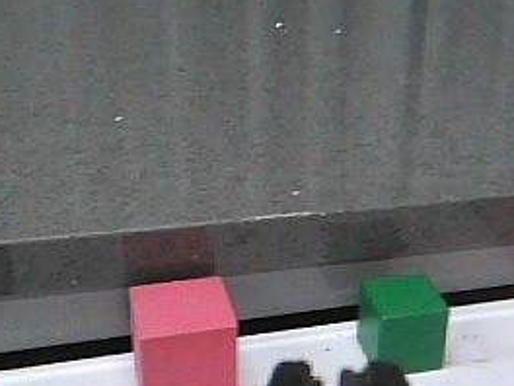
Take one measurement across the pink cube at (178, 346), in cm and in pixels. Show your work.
True size ≈ 6.0 cm
Edges: (136, 352), (236, 339)
Size in pixels = √((236 − 136)² + (352 − 339)²) = 101 px
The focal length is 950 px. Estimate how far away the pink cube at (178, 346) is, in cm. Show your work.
Depth = focal length × true size ÷ size in pixels = 950 × 6.0 ÷ 101 = 56.4 cm
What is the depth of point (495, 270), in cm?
71.6
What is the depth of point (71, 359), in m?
0.649
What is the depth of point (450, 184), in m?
0.699
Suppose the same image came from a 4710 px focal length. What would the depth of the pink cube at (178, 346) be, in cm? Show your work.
Depth = focal length × true size ÷ size in pixels = 4710 × 6.0 ÷ 101 = 279.8 cm
